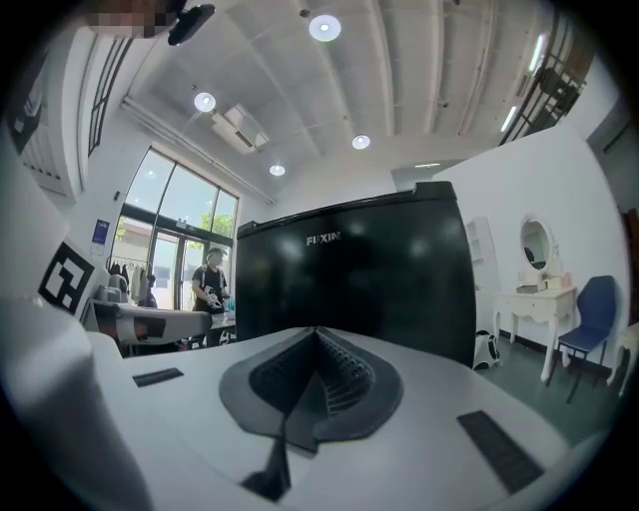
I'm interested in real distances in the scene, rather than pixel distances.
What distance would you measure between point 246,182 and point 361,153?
4219 mm

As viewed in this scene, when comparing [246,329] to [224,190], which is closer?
[246,329]

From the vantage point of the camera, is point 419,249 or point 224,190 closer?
point 419,249

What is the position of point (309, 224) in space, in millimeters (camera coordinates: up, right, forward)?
(48, -14, 237)

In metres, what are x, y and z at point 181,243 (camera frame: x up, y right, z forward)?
(0.298, -3.756, 3.285)

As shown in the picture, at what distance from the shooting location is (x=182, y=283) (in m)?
3.186

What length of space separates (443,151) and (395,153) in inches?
68.05

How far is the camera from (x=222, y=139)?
363.2 centimetres

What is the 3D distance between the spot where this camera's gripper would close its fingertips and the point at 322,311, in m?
0.106

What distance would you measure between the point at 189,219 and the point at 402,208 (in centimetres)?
513.5

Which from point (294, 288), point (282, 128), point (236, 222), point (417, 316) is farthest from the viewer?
point (236, 222)

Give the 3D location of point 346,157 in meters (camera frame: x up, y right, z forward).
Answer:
(3.520, 1.051, 4.870)

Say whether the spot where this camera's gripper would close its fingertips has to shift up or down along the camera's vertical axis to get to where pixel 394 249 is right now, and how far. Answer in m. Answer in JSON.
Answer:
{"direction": "up", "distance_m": 0.059}

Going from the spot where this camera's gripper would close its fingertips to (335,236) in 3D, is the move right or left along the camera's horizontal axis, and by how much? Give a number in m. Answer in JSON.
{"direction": "right", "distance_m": 0.033}

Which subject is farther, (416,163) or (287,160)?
(287,160)

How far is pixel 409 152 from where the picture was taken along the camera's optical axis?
13.345ft

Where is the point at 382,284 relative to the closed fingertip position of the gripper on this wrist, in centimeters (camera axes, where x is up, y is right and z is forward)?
(1.3, 9.0, 7.6)

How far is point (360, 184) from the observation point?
4709mm

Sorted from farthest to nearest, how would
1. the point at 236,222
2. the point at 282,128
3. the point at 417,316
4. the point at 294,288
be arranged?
the point at 236,222 > the point at 282,128 > the point at 294,288 > the point at 417,316

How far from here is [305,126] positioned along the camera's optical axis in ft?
12.917

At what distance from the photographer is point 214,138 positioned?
3384mm

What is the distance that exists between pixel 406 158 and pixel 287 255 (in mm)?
5900

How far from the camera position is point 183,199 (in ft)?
10.803

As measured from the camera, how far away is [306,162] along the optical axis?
544.1 centimetres

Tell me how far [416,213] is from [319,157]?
623.5 centimetres

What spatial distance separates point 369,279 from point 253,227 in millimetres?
243

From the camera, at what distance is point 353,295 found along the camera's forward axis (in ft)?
0.637
